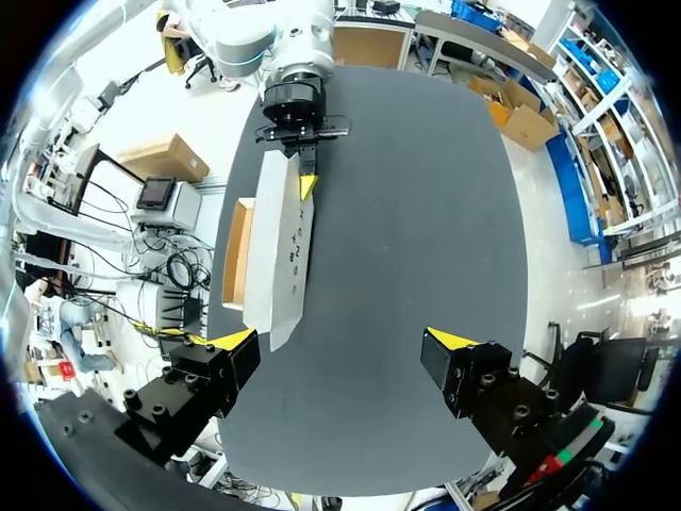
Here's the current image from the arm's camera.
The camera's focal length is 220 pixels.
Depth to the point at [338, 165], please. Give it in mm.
433 millimeters

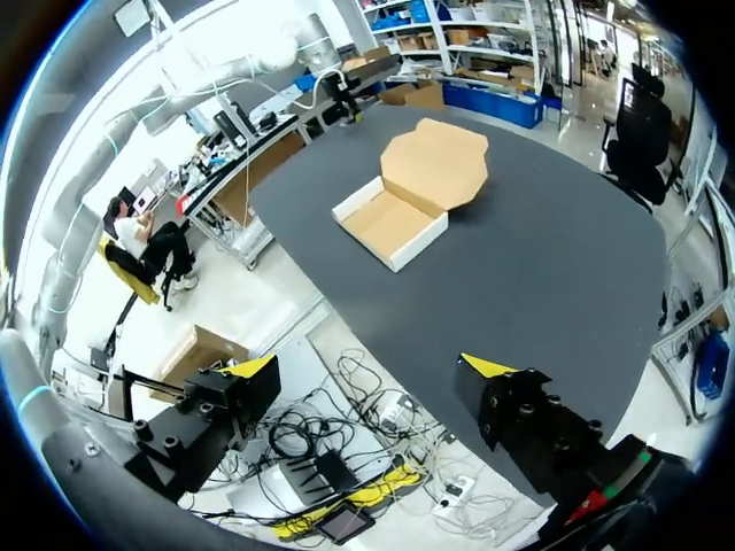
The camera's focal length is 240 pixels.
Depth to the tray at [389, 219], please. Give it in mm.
493 millimeters

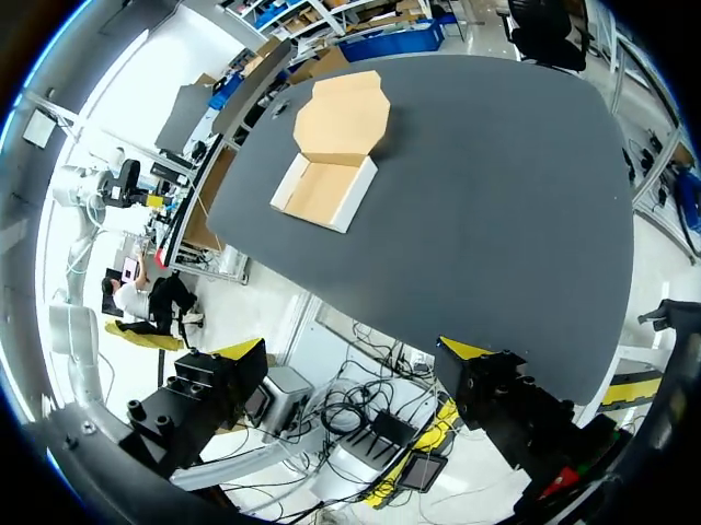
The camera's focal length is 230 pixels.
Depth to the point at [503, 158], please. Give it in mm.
284 millimeters

